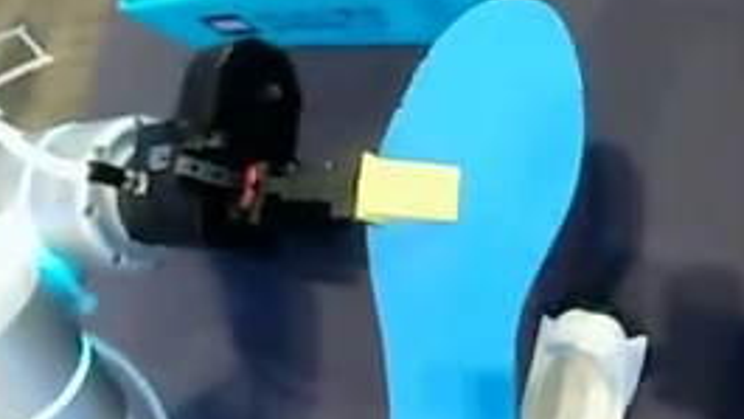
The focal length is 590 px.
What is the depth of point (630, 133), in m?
0.49
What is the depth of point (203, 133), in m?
0.26
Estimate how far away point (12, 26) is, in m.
2.25
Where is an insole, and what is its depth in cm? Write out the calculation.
Location: (495, 97)
Edge pixels: (369, 241), (531, 277)
Size in the image = sqrt((531 - 369)**2 + (277 - 241)**2) = 166 px
Physical size ~ 7.1 cm
Distance = focal length * physical size / size in the image = 590 * 7.1 / 166 = 25.2 cm
